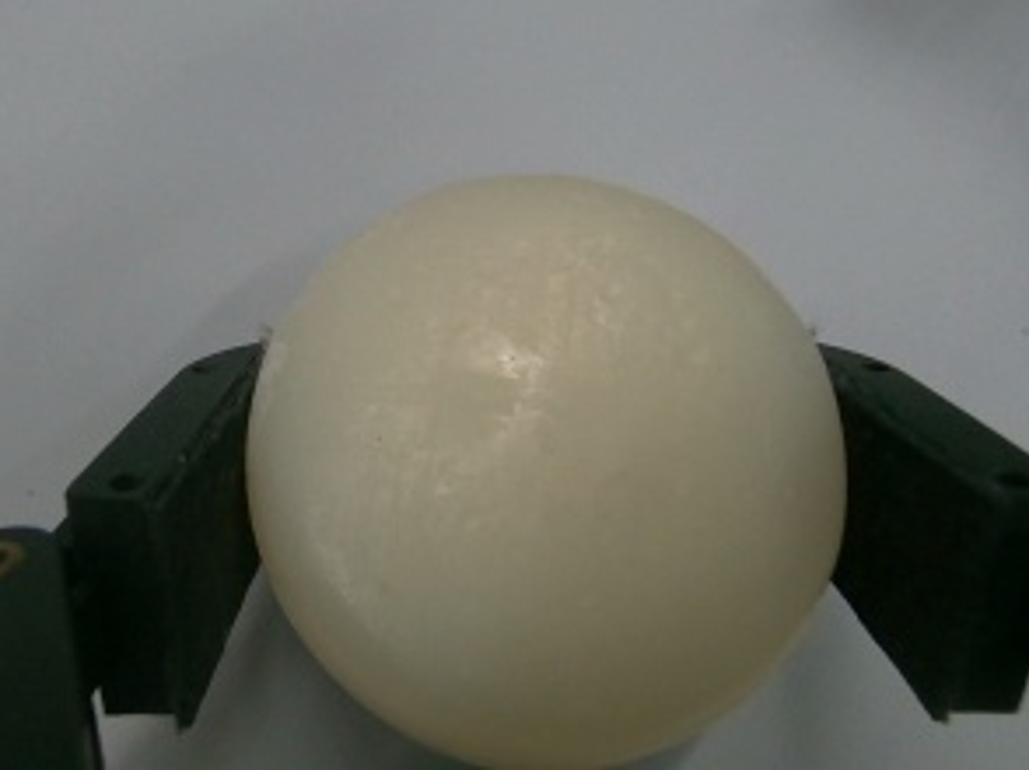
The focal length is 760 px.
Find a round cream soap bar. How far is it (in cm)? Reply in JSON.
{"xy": [547, 460], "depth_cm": 6.6}
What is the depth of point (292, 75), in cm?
13.8
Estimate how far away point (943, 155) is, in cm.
13.9
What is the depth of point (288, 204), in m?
0.127
